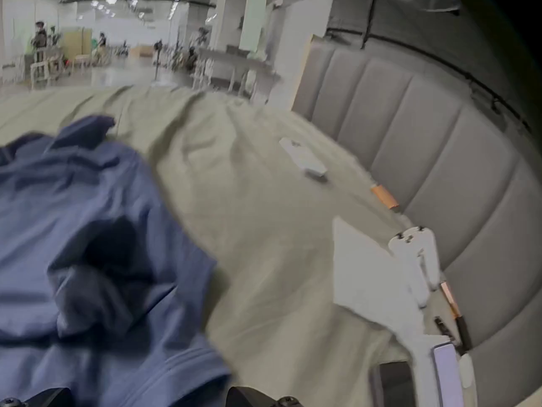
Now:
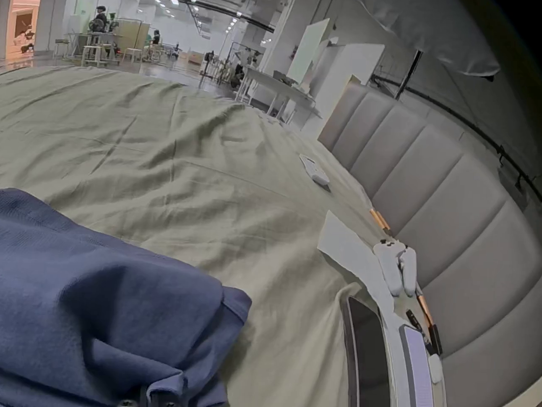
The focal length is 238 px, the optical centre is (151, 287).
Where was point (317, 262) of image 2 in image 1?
[336, 329]
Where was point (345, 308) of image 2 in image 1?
[373, 383]
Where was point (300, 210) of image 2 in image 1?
[302, 237]
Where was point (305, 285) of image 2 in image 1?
[322, 380]
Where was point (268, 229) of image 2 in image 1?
[268, 303]
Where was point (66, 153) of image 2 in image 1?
out of view
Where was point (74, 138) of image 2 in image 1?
out of view
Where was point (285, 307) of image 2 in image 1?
out of view
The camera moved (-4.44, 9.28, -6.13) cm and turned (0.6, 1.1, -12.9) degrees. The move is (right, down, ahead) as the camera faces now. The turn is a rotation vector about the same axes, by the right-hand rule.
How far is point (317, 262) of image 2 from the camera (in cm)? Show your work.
Same point in image 1: (336, 329)
Lens distortion: too large to triangulate
Estimated depth ~ 21.8 cm
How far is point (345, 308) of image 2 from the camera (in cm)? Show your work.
Same point in image 1: (373, 383)
Lens distortion: too large to triangulate
Estimated depth ~ 18.7 cm
